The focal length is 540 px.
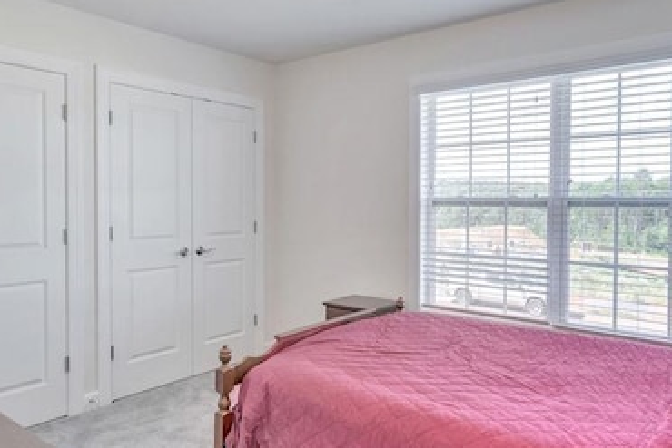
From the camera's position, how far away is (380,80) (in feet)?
13.0

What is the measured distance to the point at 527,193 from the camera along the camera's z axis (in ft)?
10.8

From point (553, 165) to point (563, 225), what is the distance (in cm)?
36

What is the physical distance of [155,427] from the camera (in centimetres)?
319

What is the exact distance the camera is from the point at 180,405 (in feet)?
11.6

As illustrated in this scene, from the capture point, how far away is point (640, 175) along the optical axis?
2846 mm

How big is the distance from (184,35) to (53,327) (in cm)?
212

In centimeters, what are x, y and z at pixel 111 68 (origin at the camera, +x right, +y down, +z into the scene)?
(-145, -102, 353)

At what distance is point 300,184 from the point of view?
4496 millimetres

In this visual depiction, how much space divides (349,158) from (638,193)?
2.02 meters

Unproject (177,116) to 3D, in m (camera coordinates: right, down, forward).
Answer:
(-1.15, -0.78, 3.93)

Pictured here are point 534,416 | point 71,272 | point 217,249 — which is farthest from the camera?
point 217,249

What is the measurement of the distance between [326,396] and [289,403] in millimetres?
165

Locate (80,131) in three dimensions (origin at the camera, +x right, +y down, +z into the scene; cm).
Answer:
(-159, -58, 340)

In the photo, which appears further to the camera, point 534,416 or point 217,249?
point 217,249

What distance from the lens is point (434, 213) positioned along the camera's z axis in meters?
3.72

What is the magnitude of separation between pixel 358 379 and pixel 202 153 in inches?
102

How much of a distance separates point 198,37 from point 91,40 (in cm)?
73

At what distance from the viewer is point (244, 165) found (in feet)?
14.5

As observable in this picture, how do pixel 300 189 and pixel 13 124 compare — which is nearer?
pixel 13 124

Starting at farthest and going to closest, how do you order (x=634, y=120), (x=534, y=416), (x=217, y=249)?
(x=217, y=249) → (x=634, y=120) → (x=534, y=416)

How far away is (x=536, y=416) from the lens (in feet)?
5.56

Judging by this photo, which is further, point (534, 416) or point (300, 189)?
point (300, 189)
